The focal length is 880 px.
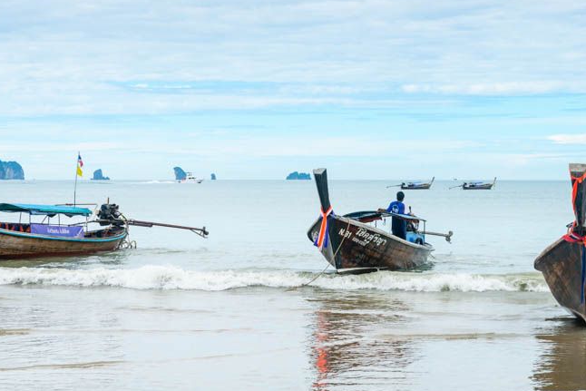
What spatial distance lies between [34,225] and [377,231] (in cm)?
1311

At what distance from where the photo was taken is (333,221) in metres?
21.3

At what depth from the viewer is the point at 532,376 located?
10.7 meters

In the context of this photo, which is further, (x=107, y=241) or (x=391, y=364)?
(x=107, y=241)

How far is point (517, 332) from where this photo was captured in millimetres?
14788

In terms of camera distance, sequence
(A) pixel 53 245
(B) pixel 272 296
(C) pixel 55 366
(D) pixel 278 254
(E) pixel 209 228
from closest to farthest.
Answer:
(C) pixel 55 366 → (B) pixel 272 296 → (A) pixel 53 245 → (D) pixel 278 254 → (E) pixel 209 228

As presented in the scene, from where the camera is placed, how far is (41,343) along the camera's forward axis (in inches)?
508

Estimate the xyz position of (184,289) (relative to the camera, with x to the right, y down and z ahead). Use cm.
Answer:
(-267, 232, 2139)

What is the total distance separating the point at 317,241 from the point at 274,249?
16.2 metres

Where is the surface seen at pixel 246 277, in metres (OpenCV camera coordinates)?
(-1.22, 2.13, 22.71)

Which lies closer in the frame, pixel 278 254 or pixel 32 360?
pixel 32 360

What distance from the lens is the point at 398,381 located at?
10.2 m

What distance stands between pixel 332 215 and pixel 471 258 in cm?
1295

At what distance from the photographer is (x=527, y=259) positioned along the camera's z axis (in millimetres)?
32221

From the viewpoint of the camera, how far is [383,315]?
55.9 ft

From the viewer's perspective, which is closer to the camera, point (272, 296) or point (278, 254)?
point (272, 296)

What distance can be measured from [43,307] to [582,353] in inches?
419

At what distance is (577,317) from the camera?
1618 centimetres

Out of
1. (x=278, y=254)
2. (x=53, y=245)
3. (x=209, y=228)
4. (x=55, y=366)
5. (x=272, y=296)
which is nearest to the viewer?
(x=55, y=366)

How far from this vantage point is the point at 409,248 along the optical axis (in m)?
22.8

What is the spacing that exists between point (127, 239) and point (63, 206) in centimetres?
496

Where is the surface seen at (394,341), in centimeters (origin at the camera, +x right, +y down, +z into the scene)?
(157, 228, 1358)

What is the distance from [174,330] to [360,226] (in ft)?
26.4
